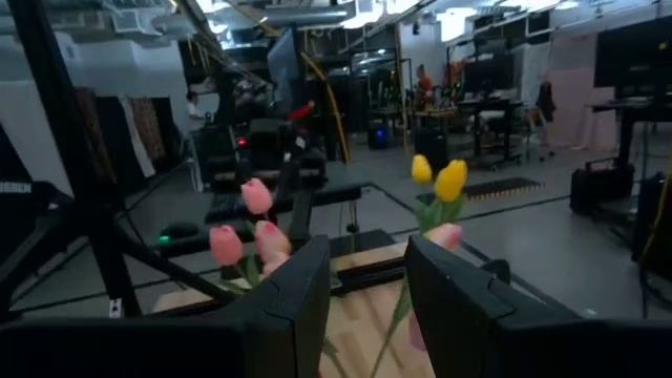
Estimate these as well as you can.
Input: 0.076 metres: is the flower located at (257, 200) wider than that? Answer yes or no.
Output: No.
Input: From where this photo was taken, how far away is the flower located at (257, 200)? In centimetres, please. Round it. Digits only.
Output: 47
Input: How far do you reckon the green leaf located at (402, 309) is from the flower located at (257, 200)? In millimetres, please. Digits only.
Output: 239
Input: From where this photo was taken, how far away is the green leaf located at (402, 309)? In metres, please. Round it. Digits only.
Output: 0.38
